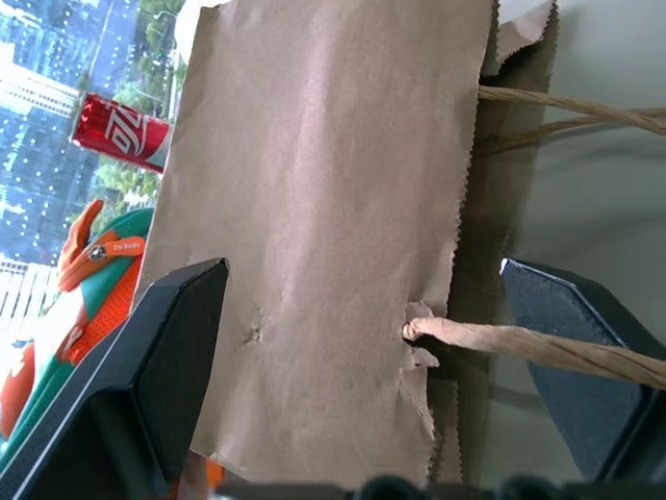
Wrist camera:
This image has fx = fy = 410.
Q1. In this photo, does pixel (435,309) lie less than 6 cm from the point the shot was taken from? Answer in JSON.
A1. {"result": false}

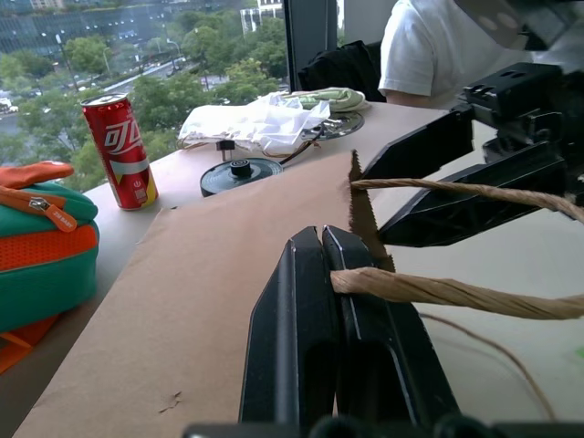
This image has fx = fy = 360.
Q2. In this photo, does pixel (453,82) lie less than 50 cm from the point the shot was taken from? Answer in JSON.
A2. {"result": false}

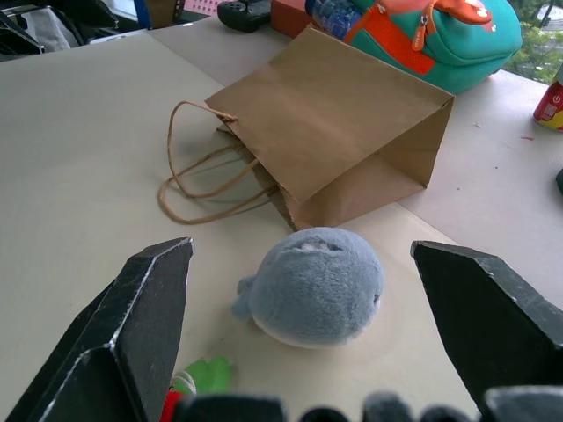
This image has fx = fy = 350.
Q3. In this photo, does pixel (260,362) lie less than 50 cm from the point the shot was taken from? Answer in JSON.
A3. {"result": true}

